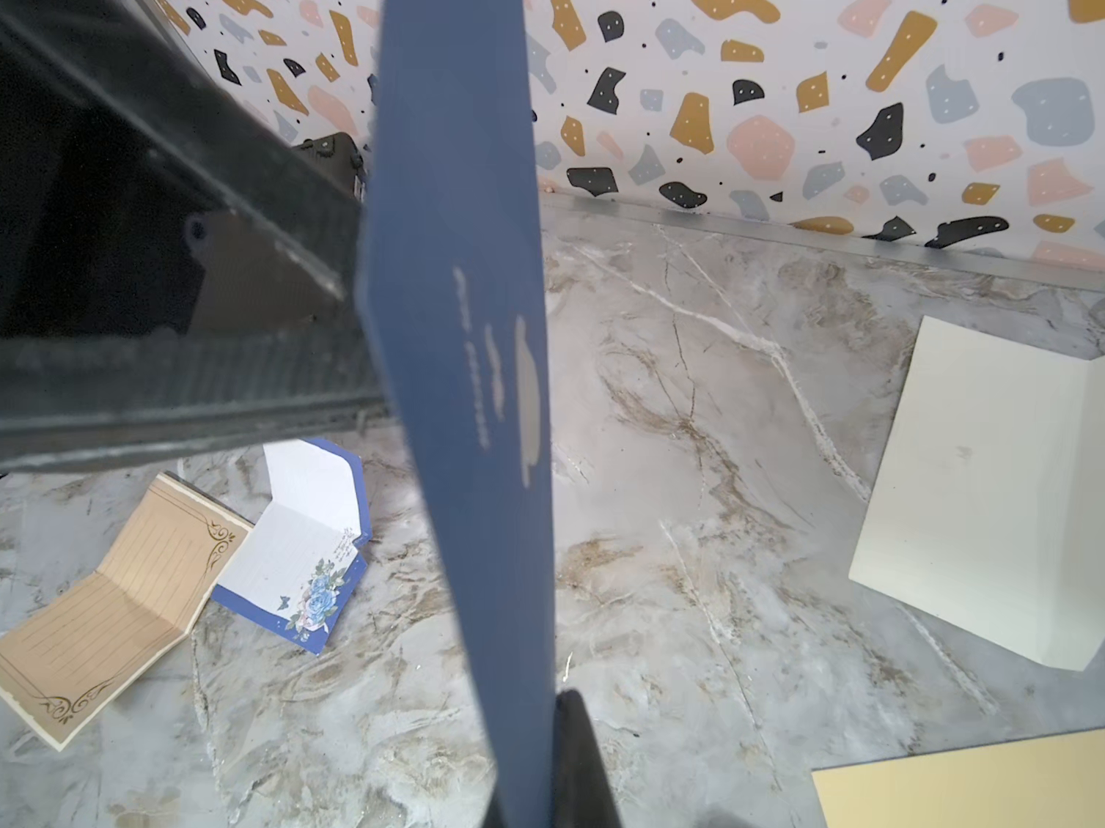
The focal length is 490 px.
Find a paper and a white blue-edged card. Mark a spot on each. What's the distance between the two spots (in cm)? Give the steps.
Paper: pixel (1033, 486), depth ≈ 33.5 cm
White blue-edged card: pixel (295, 569), depth ≈ 40.6 cm
Gap in the image plane ≈ 54.3 cm
Depth gap = 40.6 − 33.5 = 7.1 cm
Straight-line distance = √(gap in the image plane² + depth gap²) = √(54.3² + 7.1²) = 54.8 cm
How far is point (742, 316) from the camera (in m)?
0.436
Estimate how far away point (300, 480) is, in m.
0.416
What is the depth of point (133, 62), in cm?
6.1
